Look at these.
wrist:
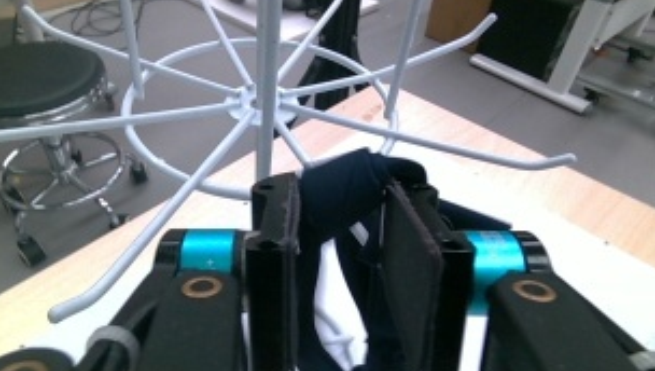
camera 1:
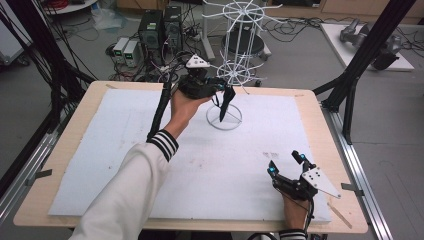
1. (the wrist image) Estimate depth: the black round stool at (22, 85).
I'd say 93.2 cm.
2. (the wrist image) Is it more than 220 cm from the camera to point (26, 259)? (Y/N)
N
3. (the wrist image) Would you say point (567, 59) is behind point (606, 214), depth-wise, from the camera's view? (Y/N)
Y
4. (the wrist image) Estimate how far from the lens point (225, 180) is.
Approximately 47.0 cm.
